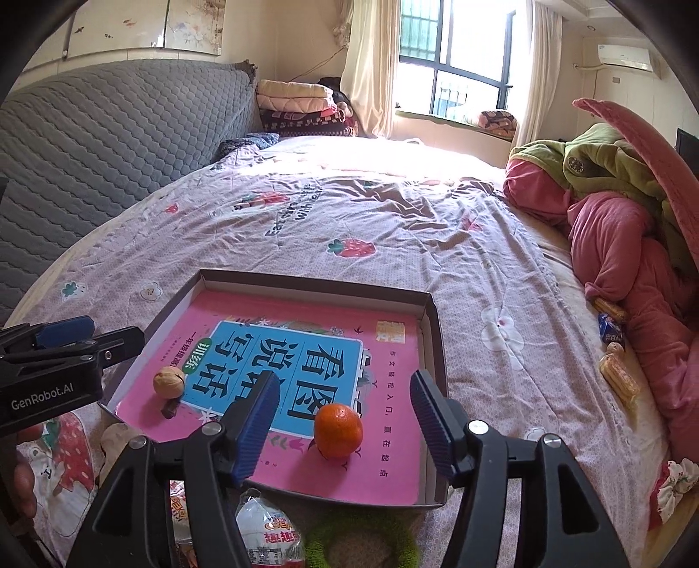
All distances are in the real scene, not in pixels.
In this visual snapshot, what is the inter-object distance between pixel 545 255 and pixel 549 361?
33.9 centimetres

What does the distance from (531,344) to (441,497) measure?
0.801 ft

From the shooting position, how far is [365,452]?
0.606 feet

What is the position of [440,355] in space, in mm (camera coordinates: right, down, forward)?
(85, 44, 231)

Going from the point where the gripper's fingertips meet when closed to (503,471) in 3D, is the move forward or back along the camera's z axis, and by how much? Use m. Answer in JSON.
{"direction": "back", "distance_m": 0.081}

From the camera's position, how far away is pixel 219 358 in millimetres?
251

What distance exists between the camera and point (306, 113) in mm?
1435

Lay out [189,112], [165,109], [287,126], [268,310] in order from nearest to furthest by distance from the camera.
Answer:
[268,310]
[165,109]
[189,112]
[287,126]

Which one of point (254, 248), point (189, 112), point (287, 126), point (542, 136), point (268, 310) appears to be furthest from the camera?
point (542, 136)

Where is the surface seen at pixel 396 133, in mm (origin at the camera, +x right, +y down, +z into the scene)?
(489, -1701, 2221)

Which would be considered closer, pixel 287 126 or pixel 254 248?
pixel 254 248

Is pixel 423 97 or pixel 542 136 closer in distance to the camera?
pixel 542 136

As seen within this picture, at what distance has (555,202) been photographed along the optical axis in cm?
57.4

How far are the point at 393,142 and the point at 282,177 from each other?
926 millimetres

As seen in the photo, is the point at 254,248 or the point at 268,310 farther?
the point at 254,248

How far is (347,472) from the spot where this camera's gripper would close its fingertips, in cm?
9.7

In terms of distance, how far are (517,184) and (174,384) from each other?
3.126 feet

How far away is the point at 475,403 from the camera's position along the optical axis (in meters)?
0.22

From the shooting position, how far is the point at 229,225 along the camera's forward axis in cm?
46.4

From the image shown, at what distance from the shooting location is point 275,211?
0.49 meters

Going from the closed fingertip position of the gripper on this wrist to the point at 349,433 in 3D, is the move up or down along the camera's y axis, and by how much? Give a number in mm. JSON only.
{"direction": "down", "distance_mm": 50}

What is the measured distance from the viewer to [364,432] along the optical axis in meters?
0.20

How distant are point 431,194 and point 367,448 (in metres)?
0.62

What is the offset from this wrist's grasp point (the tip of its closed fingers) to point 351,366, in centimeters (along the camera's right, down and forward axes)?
(0.4, 2.1, 12.3)

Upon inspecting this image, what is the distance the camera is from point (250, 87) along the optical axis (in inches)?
45.68

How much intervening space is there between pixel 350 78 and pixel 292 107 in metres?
0.93

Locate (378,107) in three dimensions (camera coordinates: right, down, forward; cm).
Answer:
(29.0, -181.8, 195.3)
